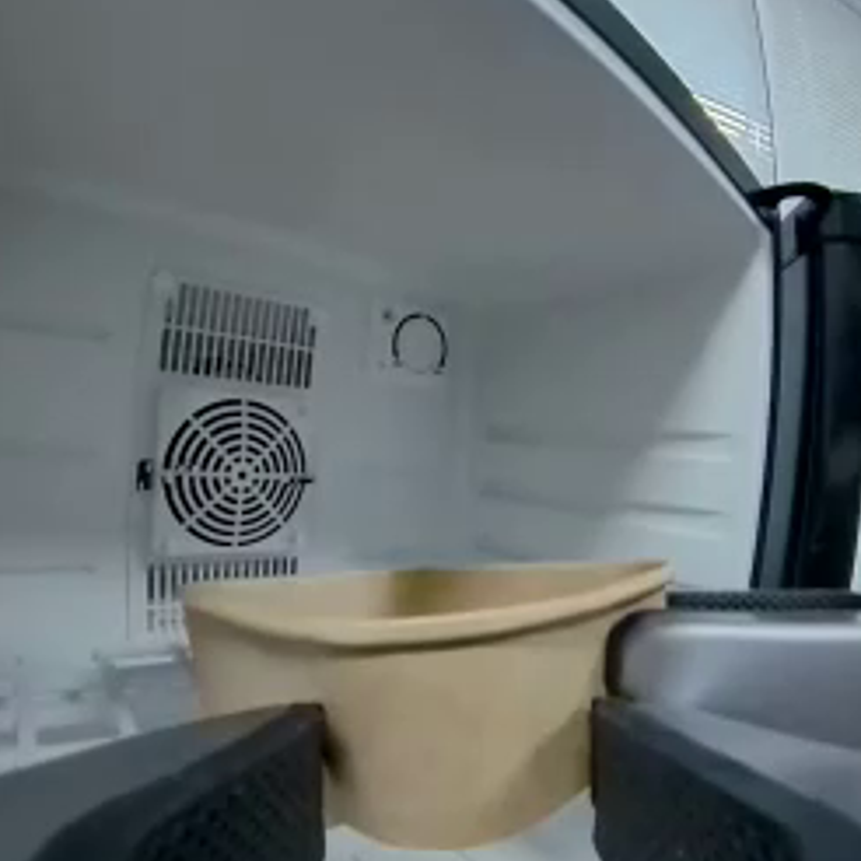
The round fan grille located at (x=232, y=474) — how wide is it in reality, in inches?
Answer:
My estimate is 3 inches.
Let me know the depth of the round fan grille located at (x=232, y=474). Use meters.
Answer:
That's 0.27 meters.
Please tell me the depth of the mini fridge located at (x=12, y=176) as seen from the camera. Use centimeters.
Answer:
Roughly 19 centimeters.
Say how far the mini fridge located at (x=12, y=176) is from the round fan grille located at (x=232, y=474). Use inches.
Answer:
Best guess: 7 inches.
